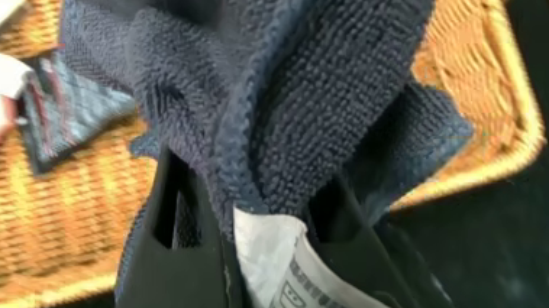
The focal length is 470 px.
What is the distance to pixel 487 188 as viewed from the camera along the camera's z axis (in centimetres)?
33.6

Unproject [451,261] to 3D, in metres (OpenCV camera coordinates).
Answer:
(0.109, 0.067, 0.325)

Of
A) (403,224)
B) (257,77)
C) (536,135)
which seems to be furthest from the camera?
(403,224)

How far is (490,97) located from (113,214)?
0.230 m

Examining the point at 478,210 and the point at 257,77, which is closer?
the point at 257,77

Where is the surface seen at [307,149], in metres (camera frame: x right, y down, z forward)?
(0.005, -0.001, 0.080)

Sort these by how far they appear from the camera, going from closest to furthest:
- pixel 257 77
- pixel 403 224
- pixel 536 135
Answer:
pixel 257 77 → pixel 536 135 → pixel 403 224

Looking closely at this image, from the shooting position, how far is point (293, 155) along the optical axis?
0.259ft

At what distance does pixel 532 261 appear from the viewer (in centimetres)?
33.6

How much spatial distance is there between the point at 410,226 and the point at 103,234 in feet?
0.639

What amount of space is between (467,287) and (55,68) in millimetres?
290

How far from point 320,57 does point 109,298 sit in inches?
10.13

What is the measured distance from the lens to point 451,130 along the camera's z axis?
107mm

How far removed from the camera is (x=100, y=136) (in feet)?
0.915

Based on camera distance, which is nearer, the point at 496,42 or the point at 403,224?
the point at 496,42

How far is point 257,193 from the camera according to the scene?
0.259ft

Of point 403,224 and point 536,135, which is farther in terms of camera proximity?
point 403,224

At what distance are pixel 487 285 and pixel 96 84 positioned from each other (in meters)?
0.275

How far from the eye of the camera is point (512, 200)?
1.109 feet

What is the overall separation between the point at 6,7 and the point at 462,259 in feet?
1.078

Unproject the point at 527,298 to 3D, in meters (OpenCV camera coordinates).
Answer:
(0.157, 0.090, 0.332)

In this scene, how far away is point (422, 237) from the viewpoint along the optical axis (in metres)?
0.323

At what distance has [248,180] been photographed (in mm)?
78
